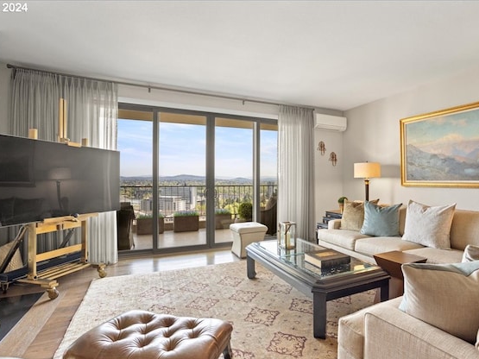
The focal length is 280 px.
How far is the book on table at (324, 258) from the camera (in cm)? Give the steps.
Endpoints: (306, 262), (349, 255)
Actual size ~ 36.9 cm
Size in the image = sqrt((349 - 306)**2 + (262 - 255)**2) = 44 px
Distance from the camera = focal length * actual size / size in the image = 280 * 36.9 / 44 = 234.8 cm
